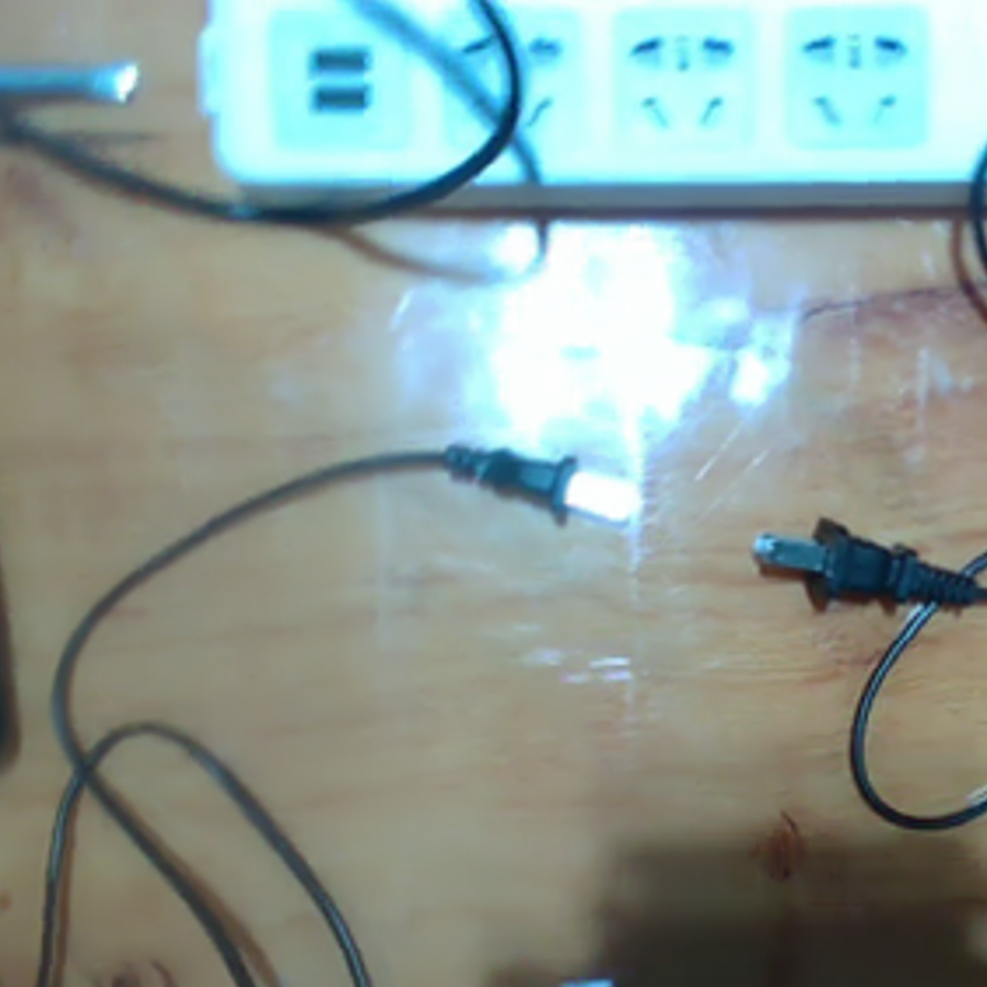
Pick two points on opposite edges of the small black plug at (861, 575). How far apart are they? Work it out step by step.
Actual size ≈ 5.1 cm
Edges: (761, 539), (942, 605)
Size in the image = sqrt((942 - 761)^2 + (605 - 539)^2) = 193 px
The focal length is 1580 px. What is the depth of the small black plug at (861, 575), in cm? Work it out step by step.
Distance = focal length * actual size / size in the image = 1580 * 5.1 / 193 = 41.8 cm
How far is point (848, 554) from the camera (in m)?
0.402
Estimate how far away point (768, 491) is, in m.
0.425
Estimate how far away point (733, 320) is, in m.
0.422
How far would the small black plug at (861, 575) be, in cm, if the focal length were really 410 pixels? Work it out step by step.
Distance = focal length * actual size / size in the image = 410 * 5.1 / 193 = 10.8 cm
